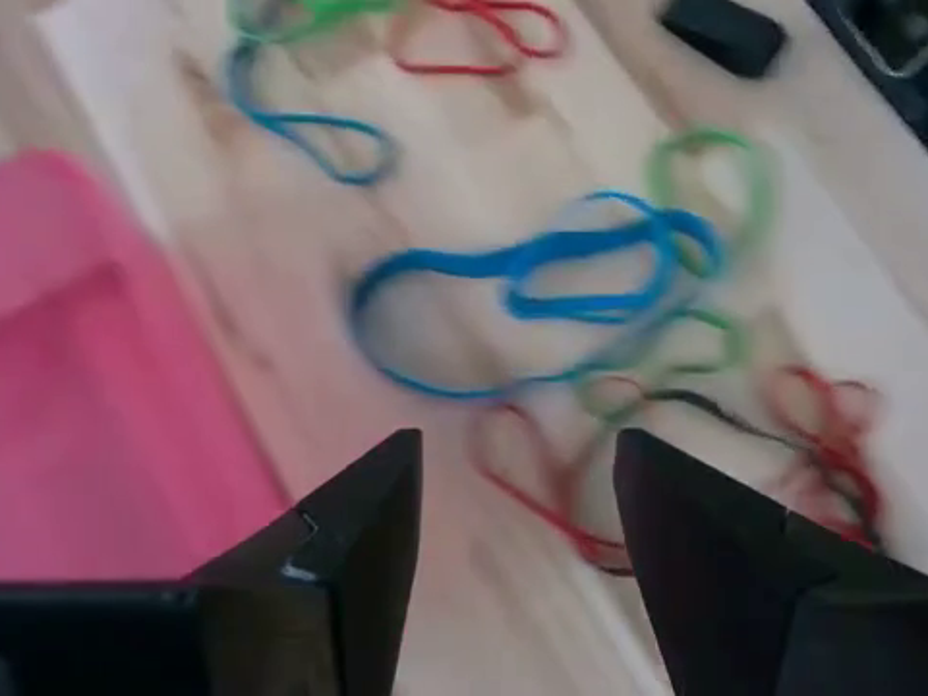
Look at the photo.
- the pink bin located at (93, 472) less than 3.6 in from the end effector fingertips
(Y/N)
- N.
